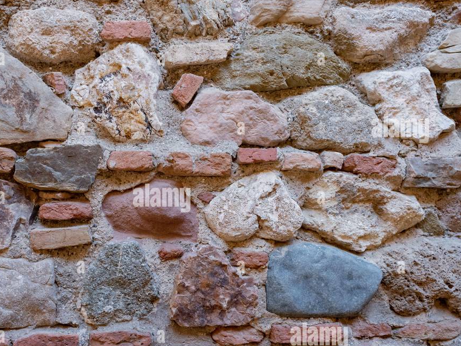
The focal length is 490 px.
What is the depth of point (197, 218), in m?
1.295
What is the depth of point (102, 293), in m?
1.252
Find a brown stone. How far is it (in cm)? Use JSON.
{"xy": [212, 291], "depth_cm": 125.6}
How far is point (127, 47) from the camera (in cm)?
131.4
